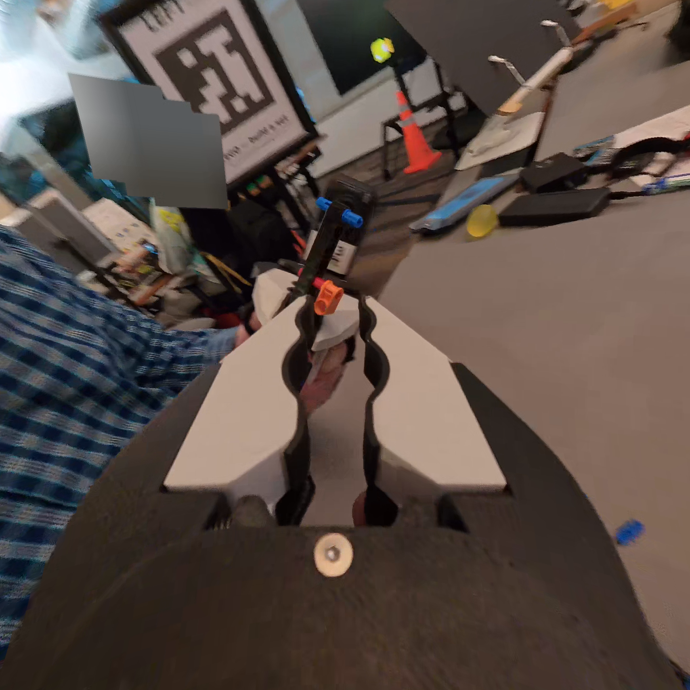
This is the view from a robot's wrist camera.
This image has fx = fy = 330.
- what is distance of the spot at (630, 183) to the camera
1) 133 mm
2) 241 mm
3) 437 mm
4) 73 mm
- 3)
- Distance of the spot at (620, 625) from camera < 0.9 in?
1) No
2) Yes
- 1)
